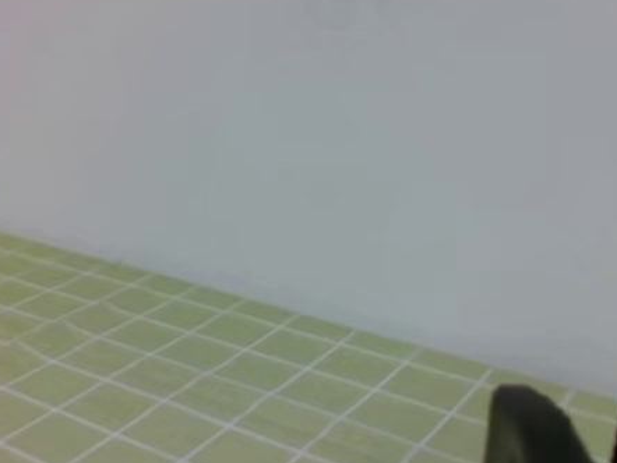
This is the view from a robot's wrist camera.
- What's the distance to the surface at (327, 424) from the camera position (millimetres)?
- Roughly 452 mm from the viewpoint.
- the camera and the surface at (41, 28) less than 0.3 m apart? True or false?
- false
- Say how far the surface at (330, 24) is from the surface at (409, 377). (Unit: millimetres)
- The distance is about 215 mm.
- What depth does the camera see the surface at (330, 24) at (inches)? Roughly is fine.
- I'd say 20 in.
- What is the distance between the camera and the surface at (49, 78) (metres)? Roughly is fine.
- 0.66 m from the camera.
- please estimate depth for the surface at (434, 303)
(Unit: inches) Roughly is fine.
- It's 21 in away.
